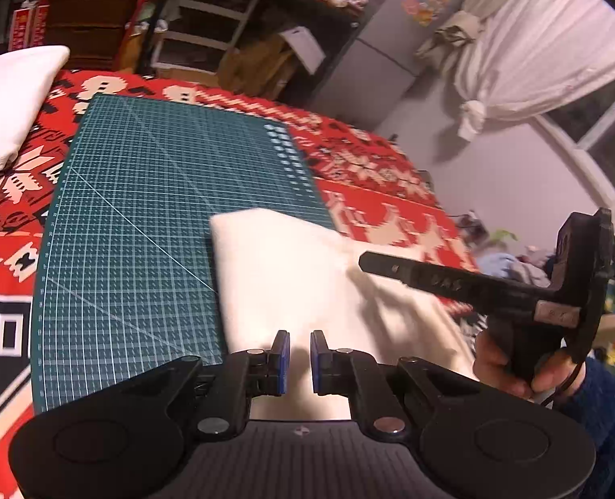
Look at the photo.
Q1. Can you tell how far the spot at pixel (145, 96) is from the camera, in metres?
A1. Approx. 0.342 metres.

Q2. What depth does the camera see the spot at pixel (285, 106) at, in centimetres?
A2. Approx. 52.3 centimetres.

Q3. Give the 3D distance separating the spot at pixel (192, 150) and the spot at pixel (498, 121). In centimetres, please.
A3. Approx. 153.7 centimetres.

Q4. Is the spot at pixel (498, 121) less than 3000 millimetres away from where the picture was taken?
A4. Yes.

